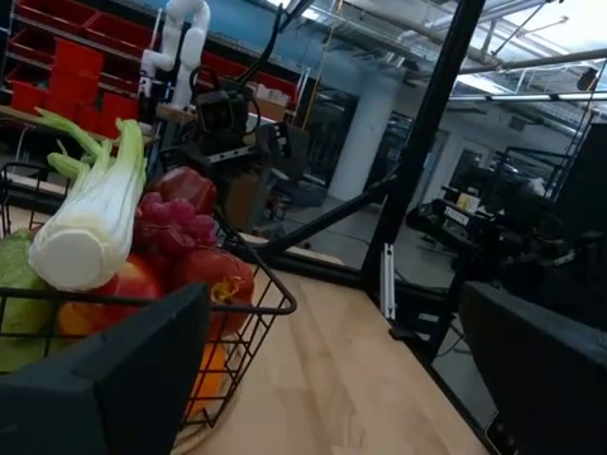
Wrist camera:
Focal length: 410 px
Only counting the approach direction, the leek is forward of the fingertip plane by 10.6 centimetres.
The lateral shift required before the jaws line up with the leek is 12.9 centimetres left.
